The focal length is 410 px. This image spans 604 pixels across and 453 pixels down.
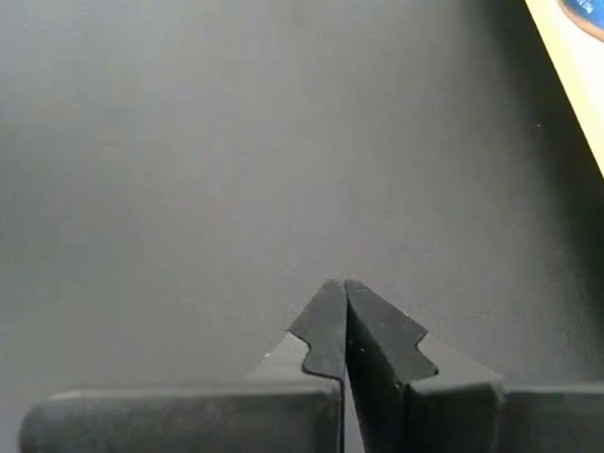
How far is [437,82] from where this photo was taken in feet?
0.77

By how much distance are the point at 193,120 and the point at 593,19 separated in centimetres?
19.6

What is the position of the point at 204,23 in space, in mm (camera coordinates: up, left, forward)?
(128, 61, 256)

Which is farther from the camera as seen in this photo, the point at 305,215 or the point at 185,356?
the point at 305,215

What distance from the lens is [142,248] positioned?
187 mm

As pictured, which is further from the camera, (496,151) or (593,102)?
(496,151)

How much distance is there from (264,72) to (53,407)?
229mm

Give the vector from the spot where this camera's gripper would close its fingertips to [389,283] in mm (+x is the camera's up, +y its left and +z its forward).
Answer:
(-6, -27, 71)

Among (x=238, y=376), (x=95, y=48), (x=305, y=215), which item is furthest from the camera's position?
(x=95, y=48)

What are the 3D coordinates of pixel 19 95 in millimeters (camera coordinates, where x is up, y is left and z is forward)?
(74, 159, 229)

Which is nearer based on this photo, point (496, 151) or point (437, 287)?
point (437, 287)

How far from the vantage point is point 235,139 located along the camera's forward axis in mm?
216

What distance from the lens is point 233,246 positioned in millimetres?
188

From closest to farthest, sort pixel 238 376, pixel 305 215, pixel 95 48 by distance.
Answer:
pixel 238 376 < pixel 305 215 < pixel 95 48

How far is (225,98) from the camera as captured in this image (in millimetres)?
228

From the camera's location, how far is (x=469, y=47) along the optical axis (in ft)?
0.82

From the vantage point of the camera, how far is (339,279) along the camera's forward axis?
0.593 ft

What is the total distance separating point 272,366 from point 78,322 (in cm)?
14.2

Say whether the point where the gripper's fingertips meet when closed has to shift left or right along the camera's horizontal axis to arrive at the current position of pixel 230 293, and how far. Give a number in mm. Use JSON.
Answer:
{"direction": "left", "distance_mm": 42}

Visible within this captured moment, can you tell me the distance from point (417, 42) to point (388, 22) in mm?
24

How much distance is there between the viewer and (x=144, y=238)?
189 millimetres

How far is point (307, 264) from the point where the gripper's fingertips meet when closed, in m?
0.07

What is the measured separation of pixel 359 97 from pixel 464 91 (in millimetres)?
61

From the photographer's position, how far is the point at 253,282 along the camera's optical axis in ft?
0.59

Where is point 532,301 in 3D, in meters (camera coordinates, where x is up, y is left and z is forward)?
(-0.033, -0.101, 0.177)

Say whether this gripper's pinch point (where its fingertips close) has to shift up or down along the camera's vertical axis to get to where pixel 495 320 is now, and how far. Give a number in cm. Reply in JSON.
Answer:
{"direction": "down", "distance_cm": 2.1}

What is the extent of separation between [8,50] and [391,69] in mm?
230
